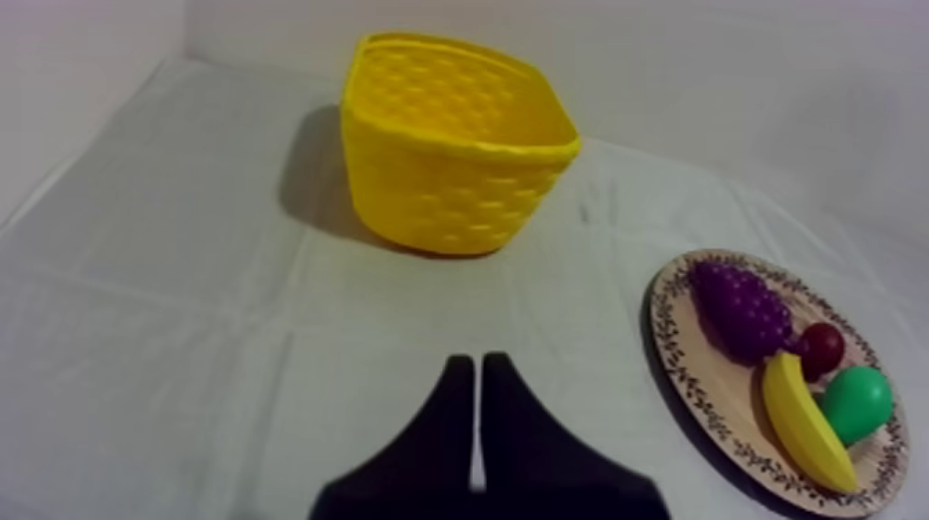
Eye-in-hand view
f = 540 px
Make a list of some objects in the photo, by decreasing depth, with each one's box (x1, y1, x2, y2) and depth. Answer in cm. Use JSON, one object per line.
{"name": "red toy fruit", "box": [800, 322, 845, 382], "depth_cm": 41.3}
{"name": "purple grape bunch", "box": [690, 260, 795, 365], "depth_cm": 40.9}
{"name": "patterned plate", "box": [650, 250, 908, 517], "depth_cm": 38.8}
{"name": "yellow plastic basket", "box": [341, 33, 581, 254], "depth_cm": 35.6}
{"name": "green toy pear", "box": [821, 365, 893, 445], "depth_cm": 35.0}
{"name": "yellow banana", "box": [762, 351, 857, 492], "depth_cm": 34.5}

